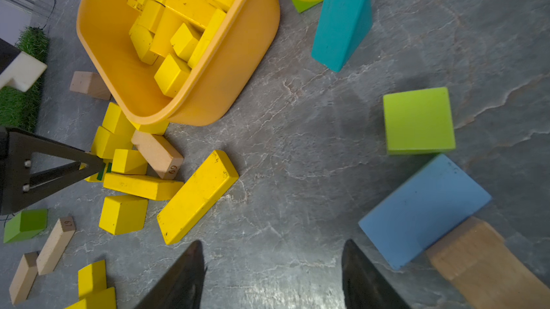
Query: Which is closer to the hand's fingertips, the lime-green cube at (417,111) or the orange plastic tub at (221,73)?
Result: the lime-green cube
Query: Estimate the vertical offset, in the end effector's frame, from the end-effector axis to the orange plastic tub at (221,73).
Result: Go 49 millimetres up.
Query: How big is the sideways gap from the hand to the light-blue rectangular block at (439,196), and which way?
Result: From here, 89 millimetres to the right.
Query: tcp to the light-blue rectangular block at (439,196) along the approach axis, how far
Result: I'd say 28 millimetres.
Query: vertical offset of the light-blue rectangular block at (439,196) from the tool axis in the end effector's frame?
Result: 6 millimetres up in the tool frame.
